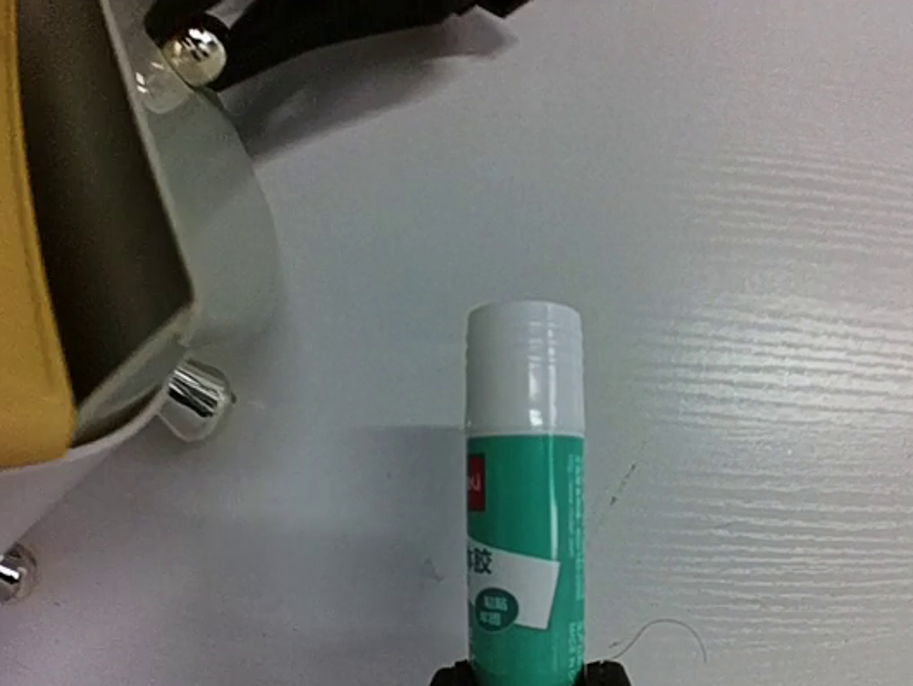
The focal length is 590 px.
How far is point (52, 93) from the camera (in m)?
0.080
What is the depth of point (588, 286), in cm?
17.1
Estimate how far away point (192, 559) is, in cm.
17.0
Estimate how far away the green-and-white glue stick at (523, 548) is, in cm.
9.3
